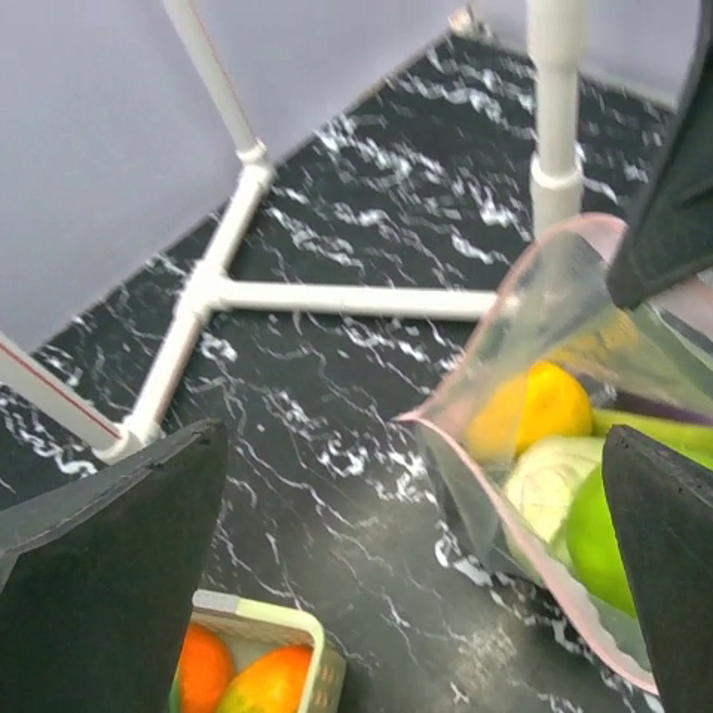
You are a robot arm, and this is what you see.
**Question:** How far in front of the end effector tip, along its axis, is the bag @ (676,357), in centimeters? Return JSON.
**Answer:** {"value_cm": 8.8}

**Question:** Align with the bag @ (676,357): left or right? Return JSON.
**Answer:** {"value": "right"}

